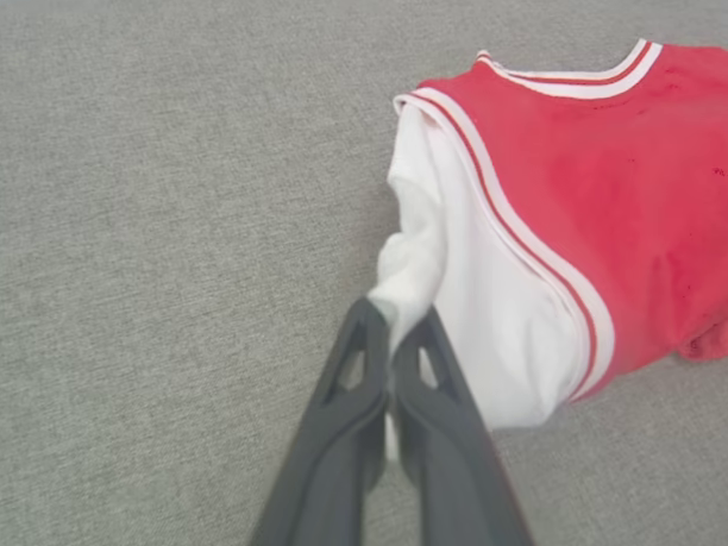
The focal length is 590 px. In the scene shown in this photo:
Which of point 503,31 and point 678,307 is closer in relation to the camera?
point 678,307

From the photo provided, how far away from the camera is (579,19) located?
36.8cm

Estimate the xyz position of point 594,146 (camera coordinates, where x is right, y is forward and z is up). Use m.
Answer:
(0.098, 0.239, 0.054)

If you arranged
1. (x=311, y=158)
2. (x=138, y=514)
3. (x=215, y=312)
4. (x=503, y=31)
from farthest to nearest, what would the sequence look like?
1. (x=503, y=31)
2. (x=311, y=158)
3. (x=215, y=312)
4. (x=138, y=514)

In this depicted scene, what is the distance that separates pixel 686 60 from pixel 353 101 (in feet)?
0.66

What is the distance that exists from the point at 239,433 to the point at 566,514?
0.393 ft

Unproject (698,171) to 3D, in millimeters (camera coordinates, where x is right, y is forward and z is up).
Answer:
(140, 230, 43)

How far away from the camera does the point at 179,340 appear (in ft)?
0.72

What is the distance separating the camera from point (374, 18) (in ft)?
1.14

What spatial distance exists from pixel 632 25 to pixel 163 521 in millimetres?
389

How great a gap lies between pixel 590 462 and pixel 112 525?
166mm

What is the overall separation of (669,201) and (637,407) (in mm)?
83

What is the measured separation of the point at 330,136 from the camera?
282 mm

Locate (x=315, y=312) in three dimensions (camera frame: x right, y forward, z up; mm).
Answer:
(-19, 230, -15)

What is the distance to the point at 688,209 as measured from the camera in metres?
0.22

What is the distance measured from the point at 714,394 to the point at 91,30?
0.35 m

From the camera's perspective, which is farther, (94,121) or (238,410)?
(94,121)

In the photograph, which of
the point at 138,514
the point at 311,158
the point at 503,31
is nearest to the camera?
the point at 138,514

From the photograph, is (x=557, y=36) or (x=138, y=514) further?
(x=557, y=36)

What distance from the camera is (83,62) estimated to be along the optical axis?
11.88 inches

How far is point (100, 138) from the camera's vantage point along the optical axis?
270 millimetres

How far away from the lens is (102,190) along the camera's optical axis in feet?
0.83

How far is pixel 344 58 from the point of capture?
1.043ft
